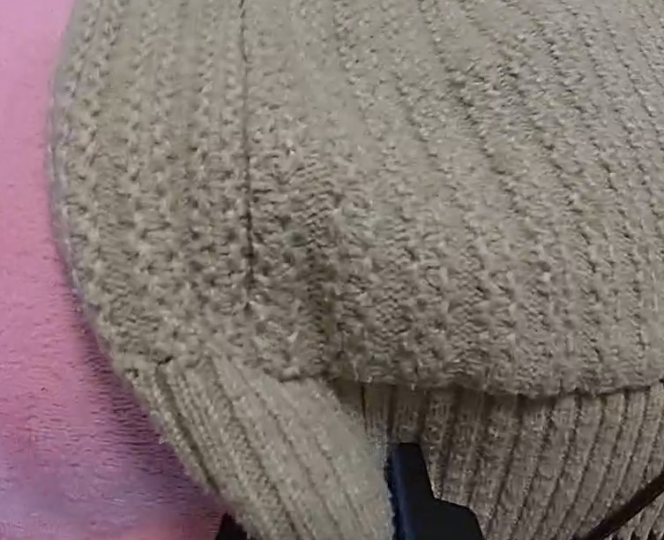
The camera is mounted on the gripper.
Let me know the depth of the spot at pixel [91, 228]. Round it. Answer in a sentence.

The range from the camera to the spot at pixel [91, 228] is 9 centimetres.

How far from the camera would you say the spot at pixel [14, 26] is? Round it. Answer in a sentence.

The spot at pixel [14, 26] lies at roughly 12 centimetres from the camera.

Find the distance between the spot at pixel [328, 442] and the camera. Round it. Answer in a sentence.

Along the camera's viewing axis, the spot at pixel [328, 442] is 9 centimetres out.

In this picture, how far from the camera is the spot at pixel [85, 469]? Round it. Answer in a sentence.

The photo places the spot at pixel [85, 469] at a depth of 9 centimetres.

